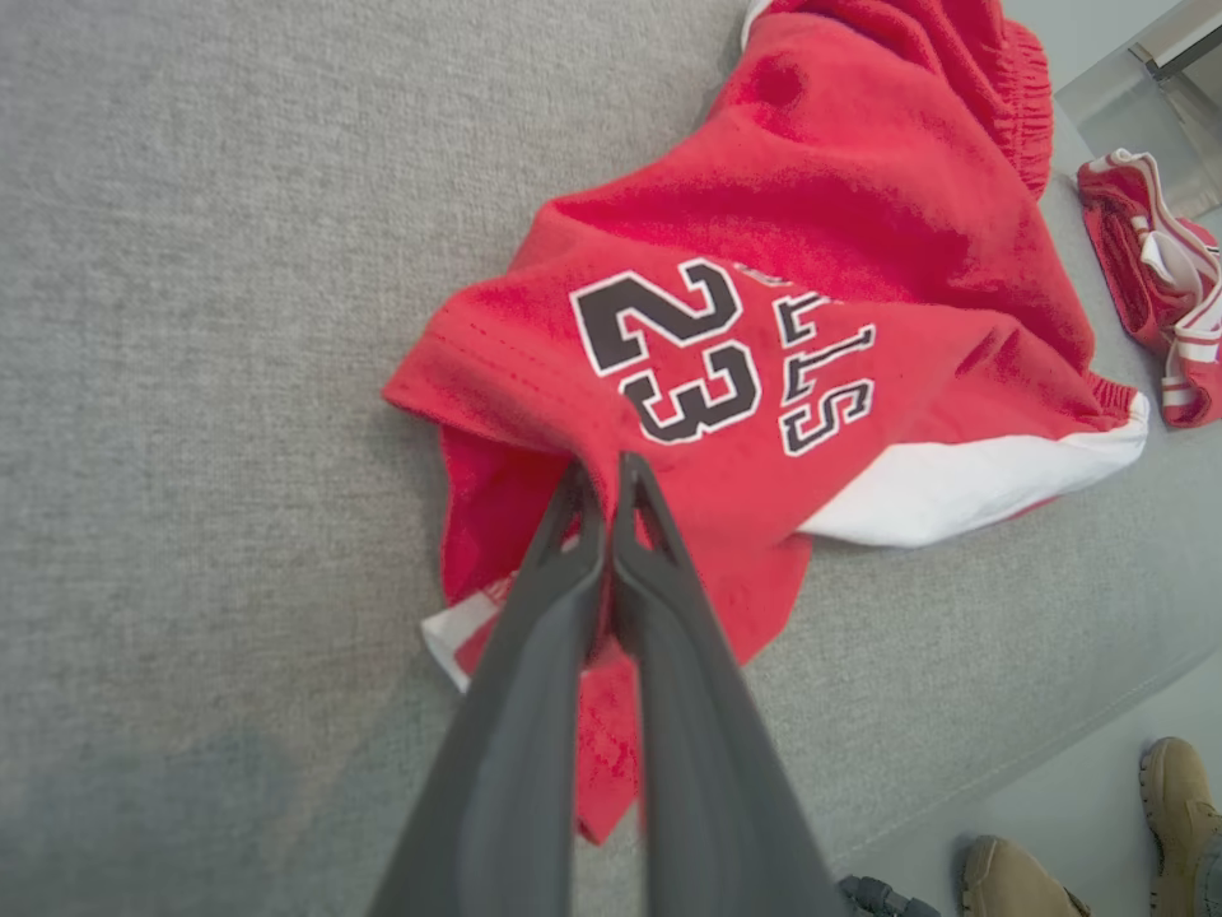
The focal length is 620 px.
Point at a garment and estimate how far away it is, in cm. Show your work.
Position in the image: (1156, 250)
Edge pixels: (1118, 307), (1221, 268)
Apparent size = √((1221 - 1118)² + (307 - 268)²) = 110 px
Real size ≈ 5.8 cm
Depth = focal length × real size / apparent size = 620 × 5.8 / 110 = 32.7 cm
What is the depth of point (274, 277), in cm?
11.9
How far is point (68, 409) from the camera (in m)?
0.098
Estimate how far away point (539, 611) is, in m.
0.073
